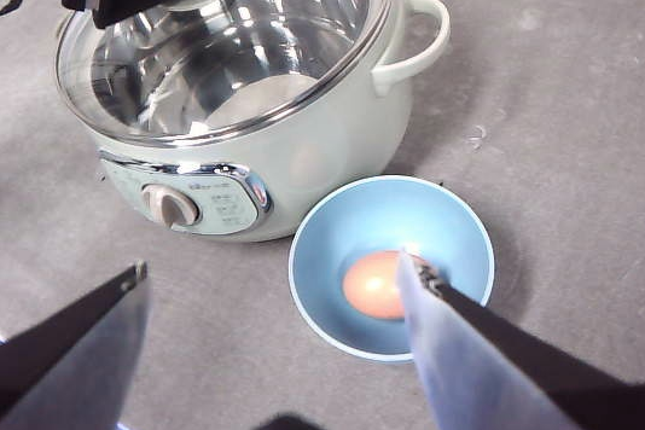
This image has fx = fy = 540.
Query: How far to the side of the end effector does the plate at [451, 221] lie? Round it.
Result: I'd say 11 cm right.
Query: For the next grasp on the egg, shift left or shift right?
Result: Easy: right.
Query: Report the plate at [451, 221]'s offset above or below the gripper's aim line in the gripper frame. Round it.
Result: Shift 8 cm down.
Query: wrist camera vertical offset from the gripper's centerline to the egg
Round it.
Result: Nudge it 12 cm down.
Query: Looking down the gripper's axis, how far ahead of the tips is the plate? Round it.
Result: I'd say 20 cm.
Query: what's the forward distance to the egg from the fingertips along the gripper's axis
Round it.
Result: I'd say 17 cm.
